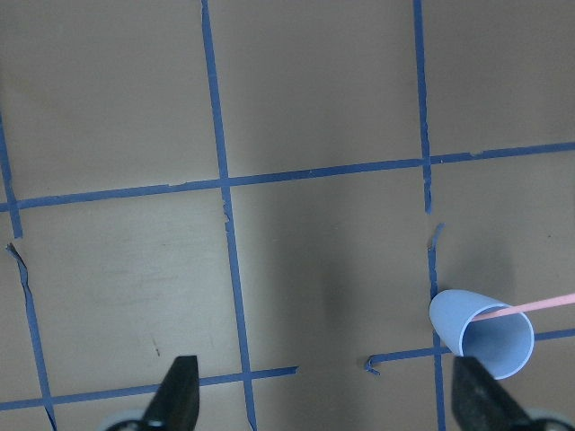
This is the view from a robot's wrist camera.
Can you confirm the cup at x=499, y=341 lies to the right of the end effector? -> yes
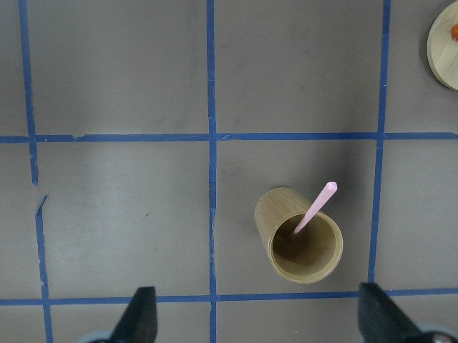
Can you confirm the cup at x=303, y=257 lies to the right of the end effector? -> yes
